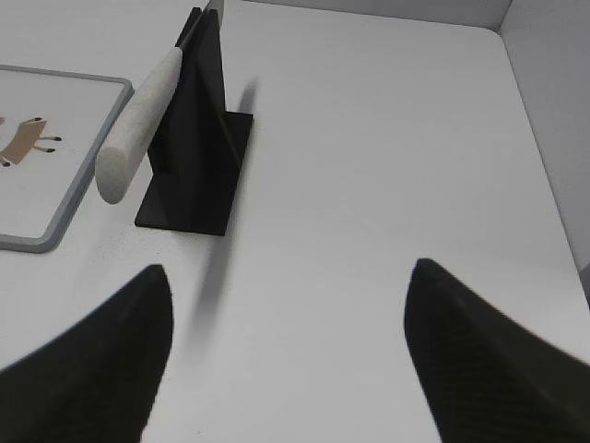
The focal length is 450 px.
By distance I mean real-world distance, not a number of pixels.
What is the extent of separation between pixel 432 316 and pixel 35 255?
13.97 inches

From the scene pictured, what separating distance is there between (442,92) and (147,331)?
1.618 ft

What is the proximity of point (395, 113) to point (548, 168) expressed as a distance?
16.2cm

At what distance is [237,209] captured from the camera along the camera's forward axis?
40.5 cm

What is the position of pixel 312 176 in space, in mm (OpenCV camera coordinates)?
(15, -27, 434)

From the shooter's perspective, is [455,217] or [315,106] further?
[315,106]

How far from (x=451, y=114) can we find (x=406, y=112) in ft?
0.16

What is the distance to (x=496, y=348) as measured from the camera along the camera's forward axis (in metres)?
0.08

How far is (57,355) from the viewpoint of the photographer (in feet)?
0.25

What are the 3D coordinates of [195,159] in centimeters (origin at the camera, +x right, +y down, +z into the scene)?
(-8.3, -3.7, 37.2)

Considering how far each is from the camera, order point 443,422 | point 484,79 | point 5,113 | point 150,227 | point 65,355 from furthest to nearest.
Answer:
point 484,79, point 5,113, point 150,227, point 443,422, point 65,355

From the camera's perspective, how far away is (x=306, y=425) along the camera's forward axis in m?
0.30

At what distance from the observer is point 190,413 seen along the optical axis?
0.980ft

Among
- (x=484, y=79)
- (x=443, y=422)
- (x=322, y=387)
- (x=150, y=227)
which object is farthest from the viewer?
(x=484, y=79)

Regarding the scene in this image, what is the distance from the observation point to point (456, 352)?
0.09m

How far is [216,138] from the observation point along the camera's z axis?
15.89 inches

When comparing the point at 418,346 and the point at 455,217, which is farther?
the point at 455,217

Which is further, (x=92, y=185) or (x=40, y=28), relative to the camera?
(x=40, y=28)

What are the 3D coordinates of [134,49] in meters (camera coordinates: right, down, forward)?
(-0.192, -0.183, 0.539)

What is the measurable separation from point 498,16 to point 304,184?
39.2 cm

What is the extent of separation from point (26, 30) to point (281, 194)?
39.0 cm

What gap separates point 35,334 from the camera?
32.5 centimetres

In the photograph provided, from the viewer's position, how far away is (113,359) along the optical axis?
0.08 metres
